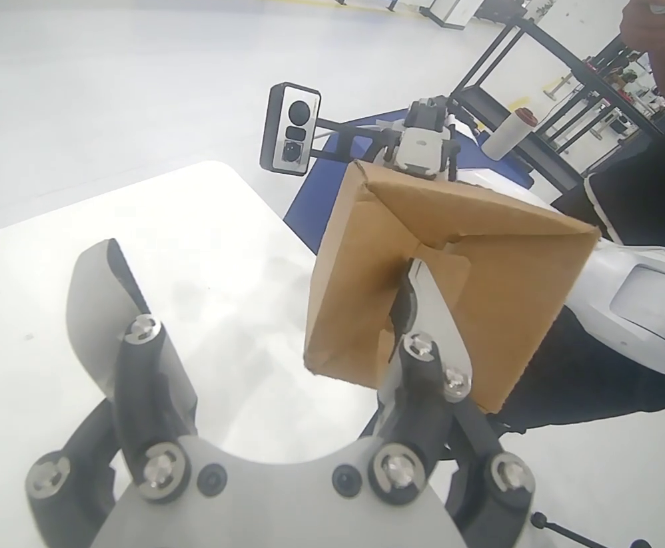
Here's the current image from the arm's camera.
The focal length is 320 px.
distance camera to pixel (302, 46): 2.8 m
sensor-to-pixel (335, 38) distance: 3.3 m
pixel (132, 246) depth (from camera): 0.5 m
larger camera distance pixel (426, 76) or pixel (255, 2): pixel (426, 76)
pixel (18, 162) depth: 1.1 m
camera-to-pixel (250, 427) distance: 0.4 m
